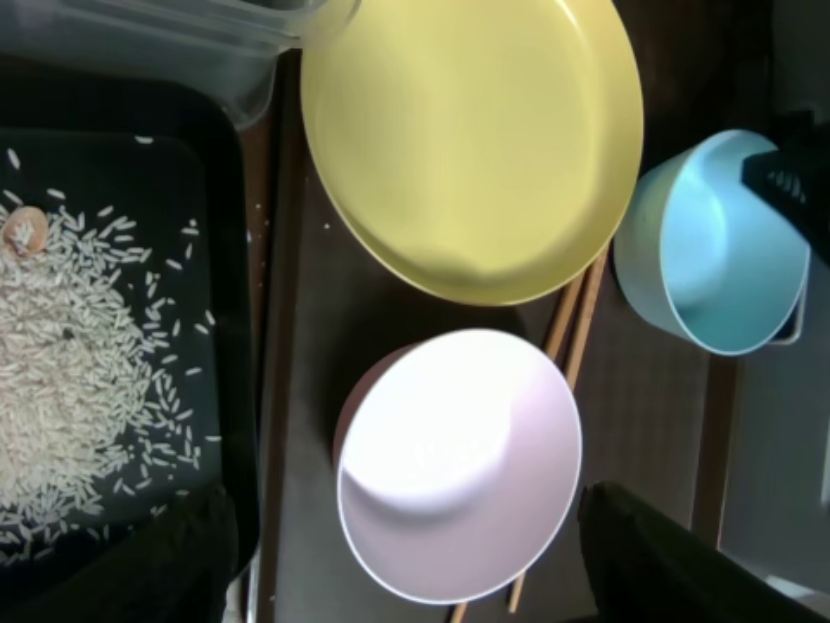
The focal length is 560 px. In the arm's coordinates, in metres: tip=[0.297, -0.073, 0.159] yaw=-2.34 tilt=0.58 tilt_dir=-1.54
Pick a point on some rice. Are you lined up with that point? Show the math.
Rice: pixel (2, 362)
Where the gripper would land: (251, 378)
Error right in the image ~ -0.087 m
Error up in the image ~ 0.009 m
Image right, in the arm's axes = (cos(yaw), sin(yaw)) = (cos(-2.34), sin(-2.34)) = (-0.696, -0.718)
Image up, in the arm's axes = (-sin(yaw), cos(yaw)) = (0.718, -0.696)
Move = error right * image right + error up * image up = -0.087 * (-0.696, -0.718) + 0.009 * (0.718, -0.696) = (0.067, 0.056) m
Goal = tip + move = (0.297, -0.073) + (0.067, 0.056) = (0.364, -0.017) m
Length of the move = sqrt(0.067**2 + 0.056**2) = 0.087 m
Lined up (within 0.02 m)? 0.087 >= 0.02, so no
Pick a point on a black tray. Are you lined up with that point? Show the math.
Black tray: pixel (199, 165)
Where the gripper would land: (251, 378)
Error right in the image ~ -0.018 m
Error up in the image ~ 0.087 m
Image right, in the arm's axes = (cos(yaw), sin(yaw)) = (cos(-2.34), sin(-2.34)) = (-0.696, -0.718)
Image up, in the arm's axes = (-sin(yaw), cos(yaw)) = (0.718, -0.696)
Move = error right * image right + error up * image up = -0.018 * (-0.696, -0.718) + 0.087 * (0.718, -0.696) = (0.075, -0.048) m
Goal = tip + move = (0.297, -0.073) + (0.075, -0.048) = (0.372, -0.121) m
Length of the move = sqrt(0.075**2 + (-0.048)**2) = 0.089 m
Lined up (within 0.02 m)? 0.089 >= 0.02, so no
